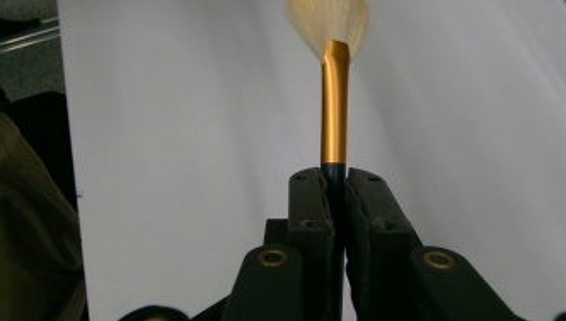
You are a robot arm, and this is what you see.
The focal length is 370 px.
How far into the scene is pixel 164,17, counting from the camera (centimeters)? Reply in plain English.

The estimated depth of pixel 164,17 from the camera is 25.3cm.

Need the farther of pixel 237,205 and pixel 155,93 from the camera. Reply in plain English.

As for pixel 237,205 and pixel 155,93, the farther away is pixel 155,93.

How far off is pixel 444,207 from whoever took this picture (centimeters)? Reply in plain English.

The estimated depth of pixel 444,207 from the camera is 18.1cm.

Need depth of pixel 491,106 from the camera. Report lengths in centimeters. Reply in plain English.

The z-distance from the camera to pixel 491,106 is 19.9cm.

